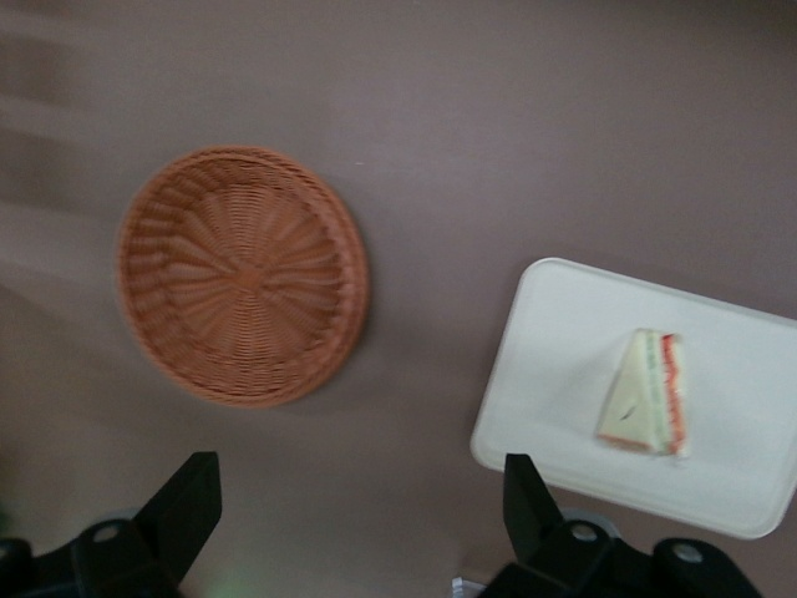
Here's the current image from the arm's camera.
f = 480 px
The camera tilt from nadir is 9 deg.
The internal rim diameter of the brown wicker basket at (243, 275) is 0.272 m.
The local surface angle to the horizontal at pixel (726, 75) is 0 deg.
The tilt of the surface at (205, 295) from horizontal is 1 deg.
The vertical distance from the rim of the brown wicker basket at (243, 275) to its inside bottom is 0.047 m.
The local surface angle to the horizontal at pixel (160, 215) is 55 deg.
